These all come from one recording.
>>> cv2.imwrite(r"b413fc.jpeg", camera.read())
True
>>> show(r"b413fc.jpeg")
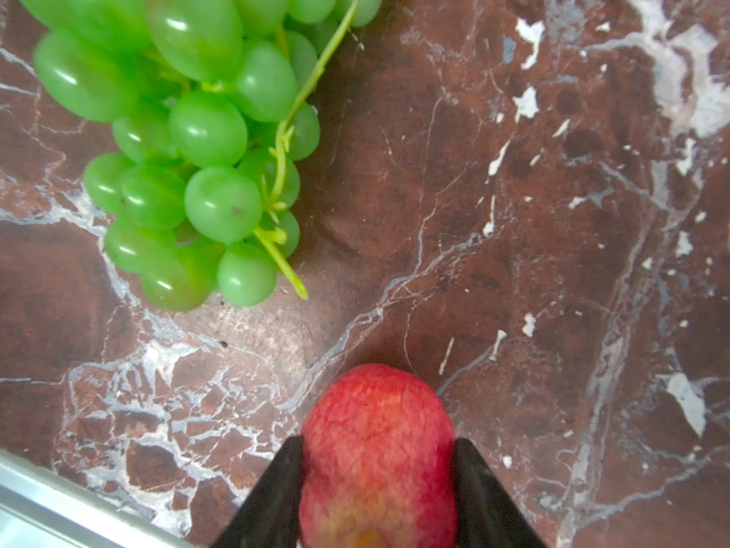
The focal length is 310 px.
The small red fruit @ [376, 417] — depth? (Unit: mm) The small red fruit @ [376, 417] lies at roughly 84 mm from the camera.
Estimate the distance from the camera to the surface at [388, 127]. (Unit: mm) Relative to the camera, the surface at [388, 127] sits at a depth of 122 mm.
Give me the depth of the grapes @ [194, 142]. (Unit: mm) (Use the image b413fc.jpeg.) Seen from the camera, the grapes @ [194, 142] lie at a depth of 78 mm.
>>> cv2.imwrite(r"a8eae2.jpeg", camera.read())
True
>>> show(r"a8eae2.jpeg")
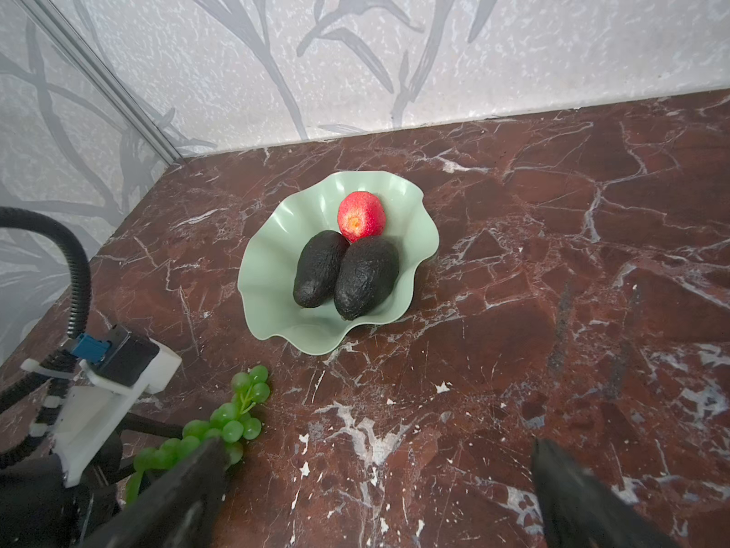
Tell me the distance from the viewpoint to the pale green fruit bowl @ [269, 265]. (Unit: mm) From the viewpoint of this photo, the pale green fruit bowl @ [269, 265] is 381 mm away.
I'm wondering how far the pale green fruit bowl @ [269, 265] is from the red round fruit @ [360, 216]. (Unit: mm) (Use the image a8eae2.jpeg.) The distance from the red round fruit @ [360, 216] to the pale green fruit bowl @ [269, 265] is 128 mm.
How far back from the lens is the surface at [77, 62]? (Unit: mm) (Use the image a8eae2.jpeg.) The picture puts the surface at [77, 62] at a depth of 632 mm.
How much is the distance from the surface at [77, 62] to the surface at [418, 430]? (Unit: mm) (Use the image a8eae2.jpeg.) A string stretched from the surface at [77, 62] to the surface at [418, 430] would measure 887 mm.
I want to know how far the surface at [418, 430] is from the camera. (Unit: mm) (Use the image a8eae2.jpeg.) Relative to the camera, the surface at [418, 430] sits at a depth of 269 mm.
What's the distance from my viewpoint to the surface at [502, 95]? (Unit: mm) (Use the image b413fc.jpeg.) Looking through the camera, the surface at [502, 95] is about 119 mm away.
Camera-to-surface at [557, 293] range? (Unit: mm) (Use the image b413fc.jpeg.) The distance from the camera to the surface at [557, 293] comes out to 124 mm.
